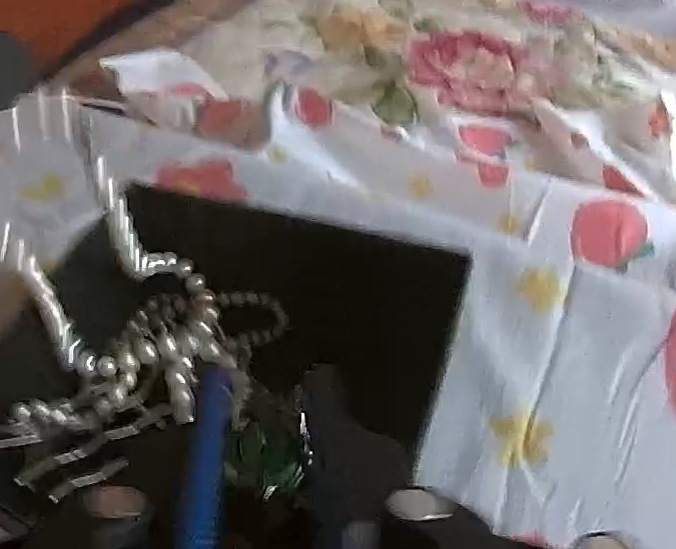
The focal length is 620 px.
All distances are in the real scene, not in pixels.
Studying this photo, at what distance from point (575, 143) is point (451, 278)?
2.081 ft

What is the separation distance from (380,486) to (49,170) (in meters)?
0.305

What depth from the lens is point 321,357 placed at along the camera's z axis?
0.747ft

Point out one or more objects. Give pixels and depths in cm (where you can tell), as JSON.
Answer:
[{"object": "green pendant", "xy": [268, 448]}, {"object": "pearl necklace", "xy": [109, 349]}, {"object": "black jewelry tray", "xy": [349, 278], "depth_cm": 20.8}]

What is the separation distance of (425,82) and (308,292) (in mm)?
743

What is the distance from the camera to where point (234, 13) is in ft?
3.279

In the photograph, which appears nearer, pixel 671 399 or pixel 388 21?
pixel 671 399

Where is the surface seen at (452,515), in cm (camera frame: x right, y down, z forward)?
(1.6, 3.2, 7.7)

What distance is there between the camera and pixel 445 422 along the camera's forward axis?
21.4cm

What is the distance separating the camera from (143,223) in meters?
0.224

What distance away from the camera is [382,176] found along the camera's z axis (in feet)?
1.853

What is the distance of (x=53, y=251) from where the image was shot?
276 mm

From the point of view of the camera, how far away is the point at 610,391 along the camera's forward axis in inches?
8.65

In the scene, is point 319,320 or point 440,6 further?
point 440,6

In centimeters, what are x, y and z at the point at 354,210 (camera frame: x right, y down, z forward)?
(0.8, -3.0, 29.3)

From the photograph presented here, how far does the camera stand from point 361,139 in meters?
0.592

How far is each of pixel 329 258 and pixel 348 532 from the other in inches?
5.35
